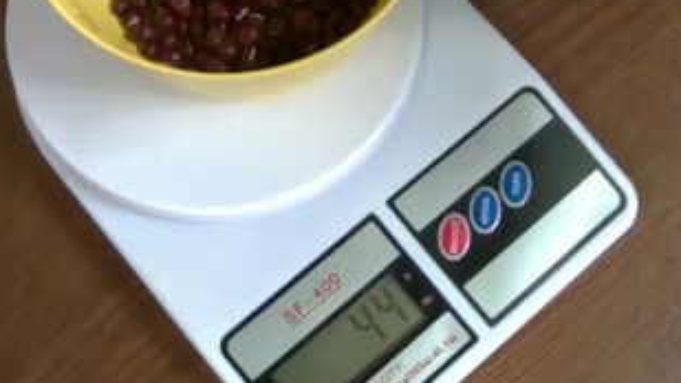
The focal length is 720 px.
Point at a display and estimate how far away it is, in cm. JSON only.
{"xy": [364, 331], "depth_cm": 23.9}
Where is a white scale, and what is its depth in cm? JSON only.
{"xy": [351, 221], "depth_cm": 24.3}
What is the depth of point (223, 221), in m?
0.24
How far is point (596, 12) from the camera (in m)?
0.29
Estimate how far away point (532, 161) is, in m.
0.25
